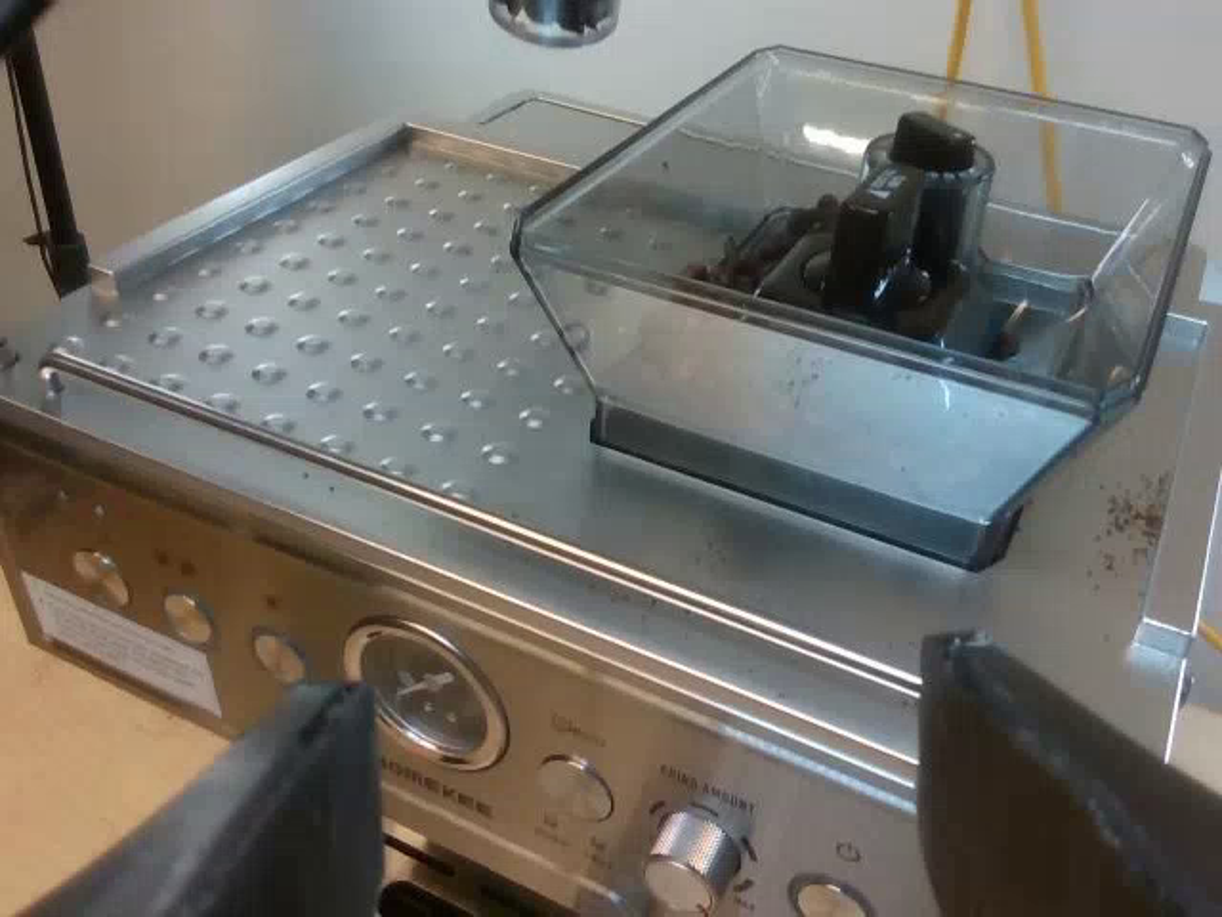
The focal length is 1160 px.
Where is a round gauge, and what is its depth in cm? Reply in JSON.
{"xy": [440, 702], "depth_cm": 28.0}
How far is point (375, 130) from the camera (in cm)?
43.2
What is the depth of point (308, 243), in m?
0.369
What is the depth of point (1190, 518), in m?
0.273
